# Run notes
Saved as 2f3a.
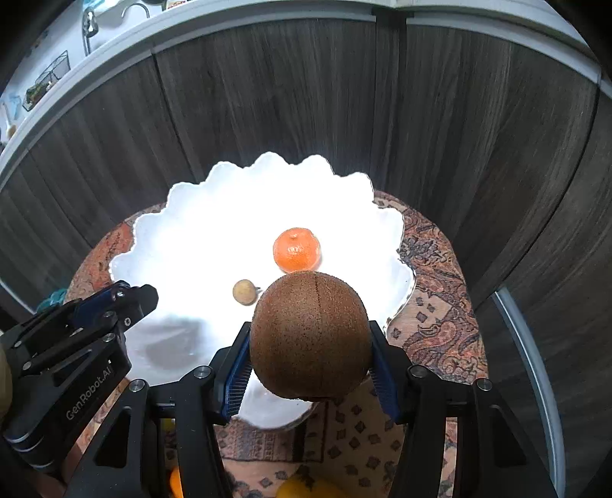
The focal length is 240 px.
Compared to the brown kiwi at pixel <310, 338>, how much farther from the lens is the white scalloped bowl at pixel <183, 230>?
17.6 centimeters

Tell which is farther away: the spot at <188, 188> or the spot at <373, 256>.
the spot at <188, 188>

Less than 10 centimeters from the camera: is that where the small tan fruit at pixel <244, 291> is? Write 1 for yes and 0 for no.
0

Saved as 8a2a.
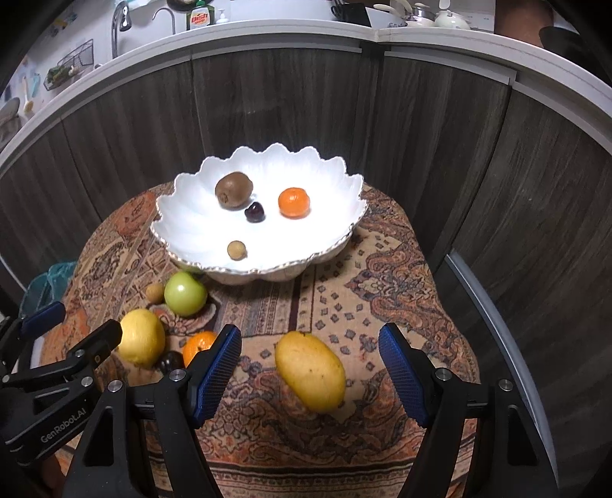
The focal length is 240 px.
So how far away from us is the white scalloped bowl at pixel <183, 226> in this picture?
29.7 centimeters

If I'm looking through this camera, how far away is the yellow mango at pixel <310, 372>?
17.3 centimeters

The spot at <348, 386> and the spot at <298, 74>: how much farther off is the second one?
22.3 centimeters

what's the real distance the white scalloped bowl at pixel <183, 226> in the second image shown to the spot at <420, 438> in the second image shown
37.7 centimeters

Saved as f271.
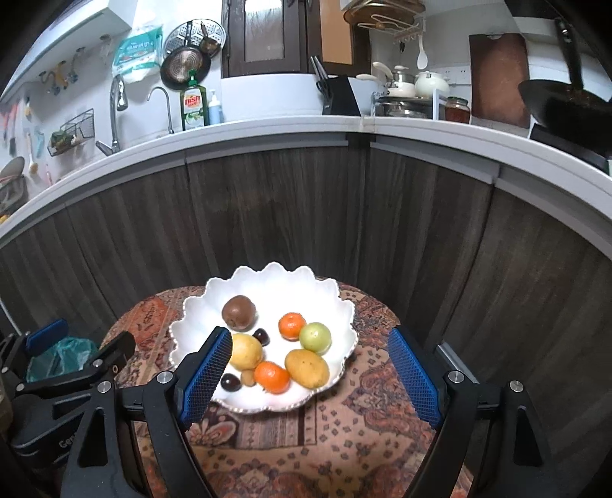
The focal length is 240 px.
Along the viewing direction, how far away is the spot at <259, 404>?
26.6 centimeters

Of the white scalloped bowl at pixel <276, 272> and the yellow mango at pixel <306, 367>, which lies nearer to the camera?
the yellow mango

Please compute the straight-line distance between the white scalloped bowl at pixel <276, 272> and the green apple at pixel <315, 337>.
16.5 centimeters

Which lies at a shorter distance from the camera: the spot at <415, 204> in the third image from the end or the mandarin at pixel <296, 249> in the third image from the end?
the mandarin at pixel <296, 249> in the third image from the end

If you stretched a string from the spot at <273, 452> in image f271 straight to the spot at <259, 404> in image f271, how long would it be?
6.9 centimeters

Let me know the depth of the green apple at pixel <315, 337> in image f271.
32.2 centimeters

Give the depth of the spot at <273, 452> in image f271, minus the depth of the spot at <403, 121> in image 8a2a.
-19.0 centimeters

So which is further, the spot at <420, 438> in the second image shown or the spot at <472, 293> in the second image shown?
the spot at <472, 293> in the second image shown

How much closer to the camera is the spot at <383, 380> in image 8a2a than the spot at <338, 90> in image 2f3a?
16.7 centimeters

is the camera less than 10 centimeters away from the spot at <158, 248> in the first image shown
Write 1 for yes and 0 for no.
0

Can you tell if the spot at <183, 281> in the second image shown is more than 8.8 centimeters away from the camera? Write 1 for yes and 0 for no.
1

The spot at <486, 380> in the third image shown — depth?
28.7 centimeters

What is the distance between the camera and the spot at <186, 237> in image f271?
54.1 centimeters

